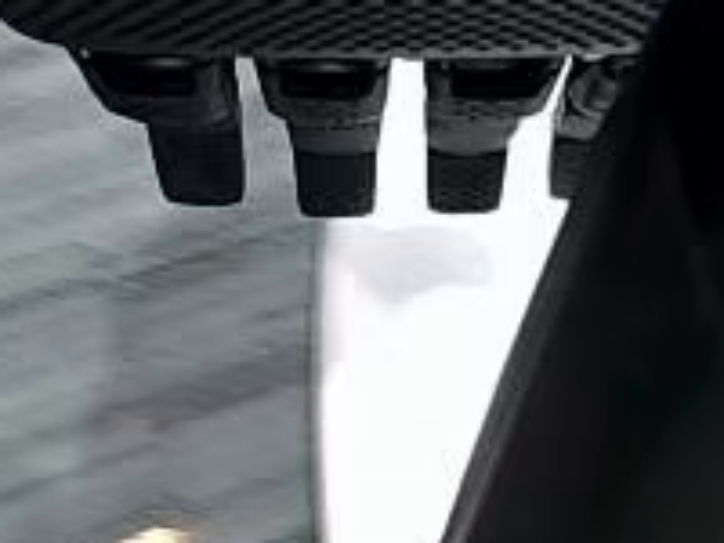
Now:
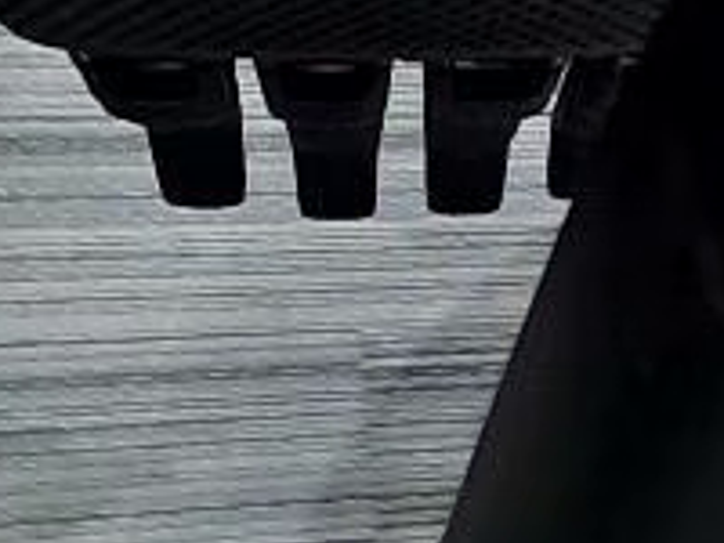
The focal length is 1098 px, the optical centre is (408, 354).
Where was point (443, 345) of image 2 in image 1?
[159, 239]
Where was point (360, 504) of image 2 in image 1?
[118, 411]
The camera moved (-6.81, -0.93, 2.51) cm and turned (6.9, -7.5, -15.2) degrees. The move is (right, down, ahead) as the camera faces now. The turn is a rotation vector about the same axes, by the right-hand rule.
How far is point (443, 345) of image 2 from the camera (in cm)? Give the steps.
Same point in image 1: (159, 239)
Lens distortion: small
Corrected for the turn = (159, 239) rotated by (-6.9, 7.5, 15.2) degrees = (327, 330)
Parallax in x = 327 − 443 = -116 px
Pixels from centre = 327 − 408 = -81 px
Depth = (focal length × move right − pixels from centre × move ahead) ÷ parallax = (1098 × (-6.81) − (-81) × 2.51) ÷ (-116) = (-7477.38 − (-203.31)) ÷ (-116) = -7274.07 ÷ (-116) = 62.7 cm
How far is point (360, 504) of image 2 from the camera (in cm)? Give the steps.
Same point in image 1: (118, 411)
Lens distortion: small
Corrected for the turn = (118, 411) rotated by (-6.9, 7.5, 15.2) degrees = (242, 482)
Parallax in x = 242 − 360 = -118 px
Pixels from centre = 242 − 408 = -166 px
Depth = (focal length × move right − pixels from centre × move ahead) ÷ parallax = (1098 × (-6.81) − (-166) × 2.51) ÷ (-118) = (-7477.38 − (-416.66)) ÷ (-118) = -7060.72 ÷ (-118) = 59.8 cm
